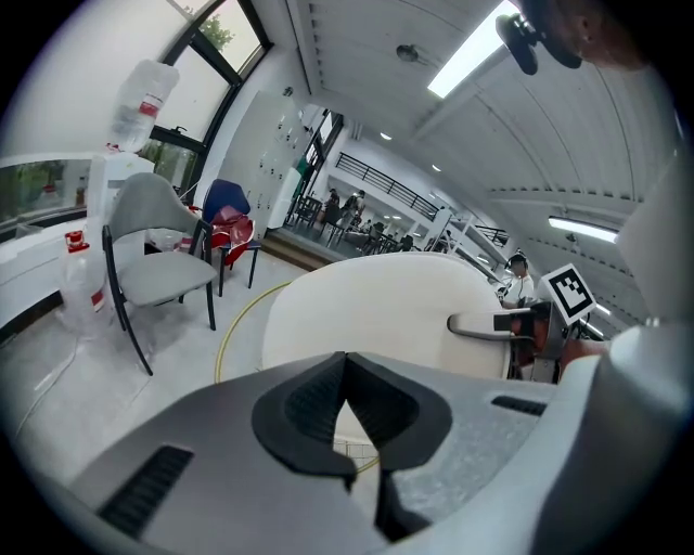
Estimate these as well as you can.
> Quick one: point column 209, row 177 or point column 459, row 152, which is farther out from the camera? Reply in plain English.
Point column 459, row 152 is the farther one.
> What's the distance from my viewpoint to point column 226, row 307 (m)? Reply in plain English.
Around 1.05 metres.
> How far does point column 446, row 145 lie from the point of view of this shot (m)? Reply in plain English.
Approximately 2.08 metres.
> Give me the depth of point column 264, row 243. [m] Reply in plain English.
Depth: 2.23 metres.
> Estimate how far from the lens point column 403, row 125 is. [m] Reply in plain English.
About 2.12 metres.
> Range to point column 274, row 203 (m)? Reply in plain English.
It's about 2.18 metres away.
